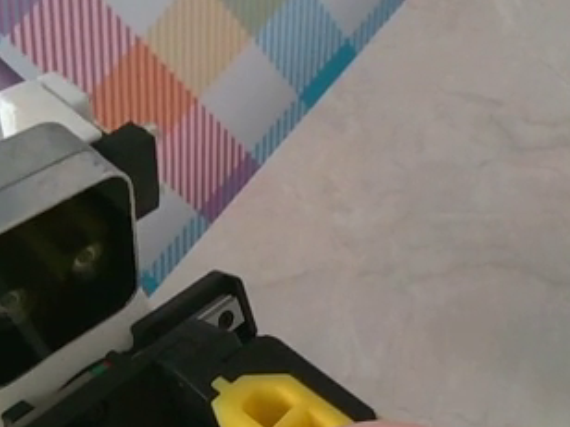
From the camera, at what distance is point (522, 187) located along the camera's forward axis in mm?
524

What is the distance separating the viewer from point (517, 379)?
430 millimetres

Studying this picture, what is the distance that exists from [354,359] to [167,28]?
0.395 metres

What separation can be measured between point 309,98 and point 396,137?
8.41 inches

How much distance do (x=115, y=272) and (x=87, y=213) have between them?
0.022 m

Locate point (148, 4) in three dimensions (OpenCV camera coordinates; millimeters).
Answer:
(-130, -200, 721)

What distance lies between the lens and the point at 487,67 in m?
0.637

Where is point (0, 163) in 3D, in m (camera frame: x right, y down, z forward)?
(-0.054, -0.009, 0.141)

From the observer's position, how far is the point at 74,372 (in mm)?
182

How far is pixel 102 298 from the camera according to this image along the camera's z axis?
164 millimetres

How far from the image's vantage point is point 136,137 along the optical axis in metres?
0.164

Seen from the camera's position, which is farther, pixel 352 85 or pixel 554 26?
pixel 352 85

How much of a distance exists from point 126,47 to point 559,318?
0.482 meters

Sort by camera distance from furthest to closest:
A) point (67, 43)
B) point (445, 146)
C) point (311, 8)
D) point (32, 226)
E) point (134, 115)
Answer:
1. point (311, 8)
2. point (134, 115)
3. point (67, 43)
4. point (445, 146)
5. point (32, 226)

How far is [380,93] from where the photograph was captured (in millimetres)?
712

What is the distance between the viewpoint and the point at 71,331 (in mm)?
163

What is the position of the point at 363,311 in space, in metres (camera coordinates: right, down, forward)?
(0.060, 0.074, 0.545)

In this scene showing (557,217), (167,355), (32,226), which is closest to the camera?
(32,226)

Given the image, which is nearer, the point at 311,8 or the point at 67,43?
the point at 67,43

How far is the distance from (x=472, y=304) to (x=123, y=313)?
350 millimetres

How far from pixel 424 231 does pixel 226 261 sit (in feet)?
0.704

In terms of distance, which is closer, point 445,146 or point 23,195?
point 23,195

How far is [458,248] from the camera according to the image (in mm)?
526
